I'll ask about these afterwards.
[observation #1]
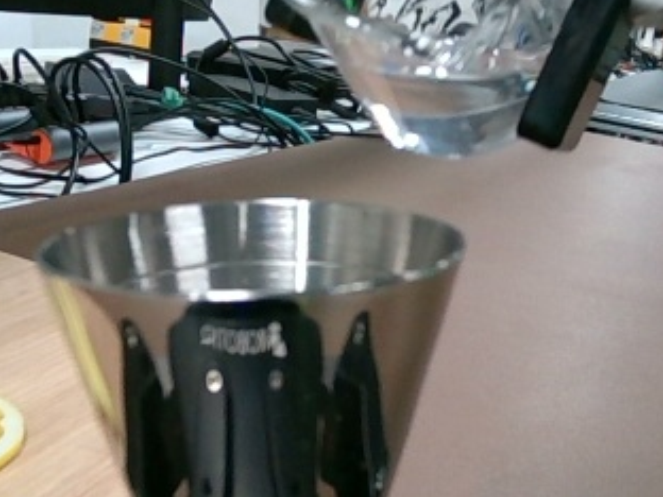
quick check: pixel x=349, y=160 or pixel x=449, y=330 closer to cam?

pixel x=449, y=330

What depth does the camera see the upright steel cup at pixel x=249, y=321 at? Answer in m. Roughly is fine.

0.08

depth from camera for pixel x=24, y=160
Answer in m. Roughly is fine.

0.69

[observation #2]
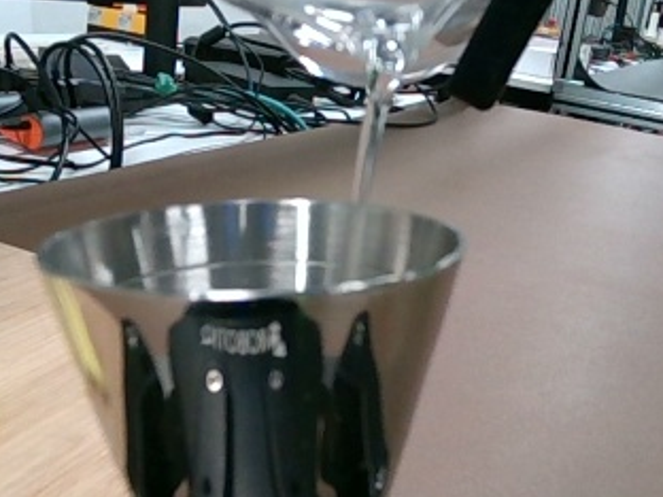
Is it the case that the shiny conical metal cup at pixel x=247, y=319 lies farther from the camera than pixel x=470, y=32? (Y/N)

N

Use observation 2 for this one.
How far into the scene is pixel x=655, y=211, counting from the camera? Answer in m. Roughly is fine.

0.77

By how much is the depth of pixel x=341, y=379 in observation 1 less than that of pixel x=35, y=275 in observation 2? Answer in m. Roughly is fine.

0.31

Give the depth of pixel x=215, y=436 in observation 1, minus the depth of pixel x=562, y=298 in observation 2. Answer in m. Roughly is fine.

-0.43

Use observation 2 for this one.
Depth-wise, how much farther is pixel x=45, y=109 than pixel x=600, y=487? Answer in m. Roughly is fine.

0.41

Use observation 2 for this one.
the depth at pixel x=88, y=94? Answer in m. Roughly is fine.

0.78

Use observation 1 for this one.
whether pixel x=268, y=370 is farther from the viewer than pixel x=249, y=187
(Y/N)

N

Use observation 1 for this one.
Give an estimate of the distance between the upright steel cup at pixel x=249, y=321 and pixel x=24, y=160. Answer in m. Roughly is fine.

0.67

